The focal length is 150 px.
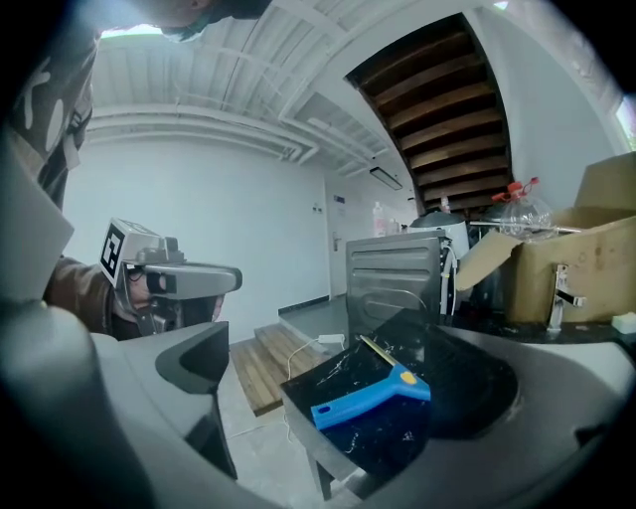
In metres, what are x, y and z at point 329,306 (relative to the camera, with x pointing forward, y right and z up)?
(2.135, 0.159, -0.805)

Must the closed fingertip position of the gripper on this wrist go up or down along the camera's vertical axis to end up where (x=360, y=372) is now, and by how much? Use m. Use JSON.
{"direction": "down", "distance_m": 0.168}

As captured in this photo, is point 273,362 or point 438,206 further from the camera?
point 438,206

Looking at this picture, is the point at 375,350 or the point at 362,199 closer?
the point at 375,350

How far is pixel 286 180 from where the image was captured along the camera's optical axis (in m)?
2.02

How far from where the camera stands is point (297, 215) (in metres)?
2.11

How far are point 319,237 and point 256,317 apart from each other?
1461 mm

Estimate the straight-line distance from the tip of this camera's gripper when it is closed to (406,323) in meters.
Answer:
0.43

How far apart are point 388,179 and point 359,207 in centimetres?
84.4

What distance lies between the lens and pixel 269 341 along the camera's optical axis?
1370 mm

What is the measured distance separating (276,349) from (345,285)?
1737 millimetres

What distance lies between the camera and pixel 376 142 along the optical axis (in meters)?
2.11

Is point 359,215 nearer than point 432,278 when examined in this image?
No

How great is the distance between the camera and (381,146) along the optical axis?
2194 mm

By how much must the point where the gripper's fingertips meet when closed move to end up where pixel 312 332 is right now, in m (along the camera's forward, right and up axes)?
(1.293, -0.055, -0.755)

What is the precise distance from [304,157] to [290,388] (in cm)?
243.6

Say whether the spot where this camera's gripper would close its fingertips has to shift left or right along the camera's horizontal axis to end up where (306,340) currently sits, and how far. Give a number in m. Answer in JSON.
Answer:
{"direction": "left", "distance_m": 0.111}

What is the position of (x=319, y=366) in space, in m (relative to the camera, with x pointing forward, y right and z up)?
(0.252, 0.002, -0.224)

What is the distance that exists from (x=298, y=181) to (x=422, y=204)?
6.151 feet

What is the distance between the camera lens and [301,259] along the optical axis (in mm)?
2120

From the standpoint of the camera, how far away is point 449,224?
0.98m

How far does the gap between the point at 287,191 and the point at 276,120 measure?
3.267 ft

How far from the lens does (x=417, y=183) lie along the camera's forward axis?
66.36 inches

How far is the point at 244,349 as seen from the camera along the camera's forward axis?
4.401ft

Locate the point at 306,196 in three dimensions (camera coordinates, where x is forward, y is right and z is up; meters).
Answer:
(2.228, -0.187, 0.866)

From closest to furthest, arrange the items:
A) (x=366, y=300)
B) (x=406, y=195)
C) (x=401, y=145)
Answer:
(x=366, y=300) < (x=401, y=145) < (x=406, y=195)

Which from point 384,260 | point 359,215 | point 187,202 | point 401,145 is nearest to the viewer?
point 384,260
